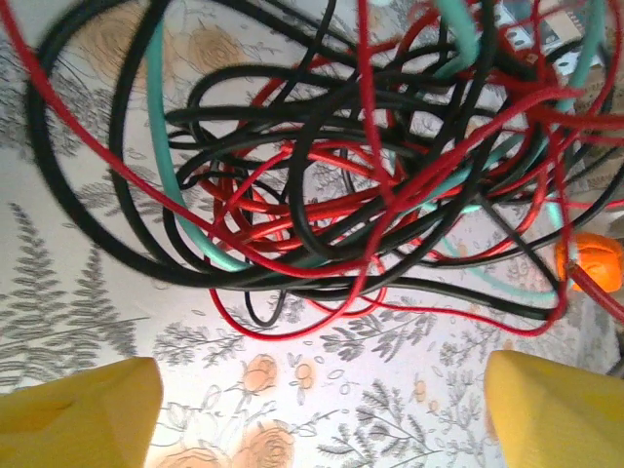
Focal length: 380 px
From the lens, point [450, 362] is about 11in away.
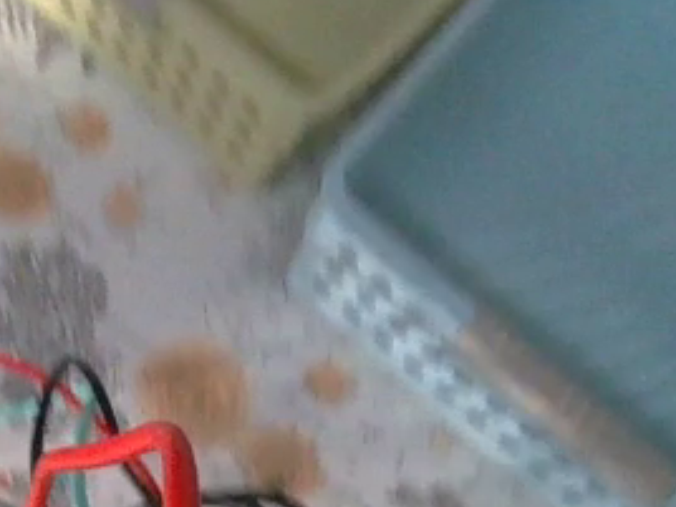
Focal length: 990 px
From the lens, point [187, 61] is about 14in away.
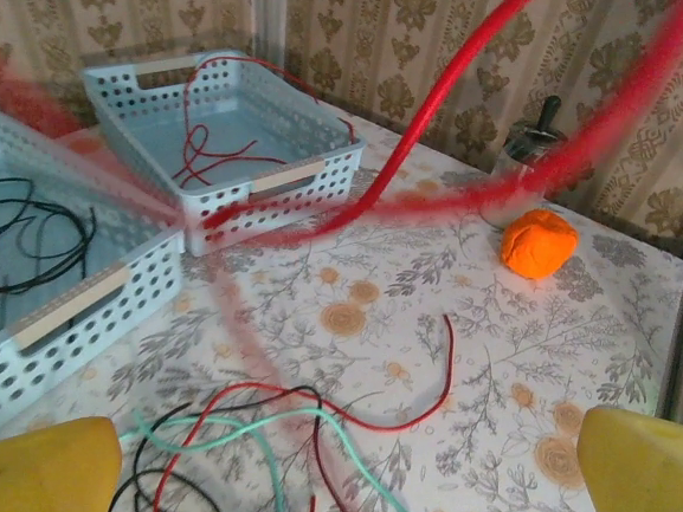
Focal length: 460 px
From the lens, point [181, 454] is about 12in away.
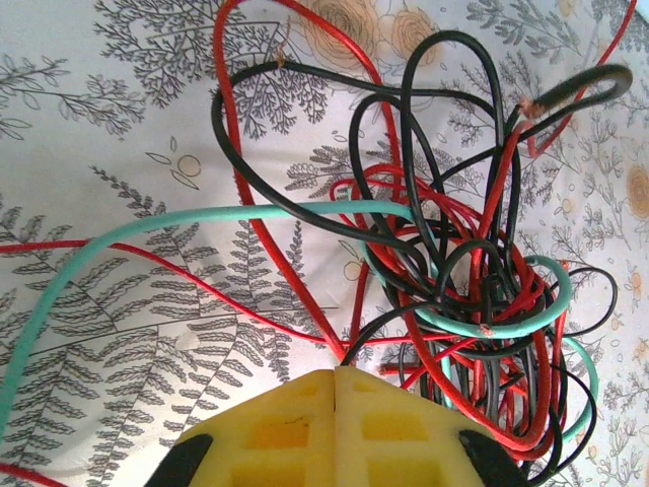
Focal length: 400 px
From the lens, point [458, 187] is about 8in away.
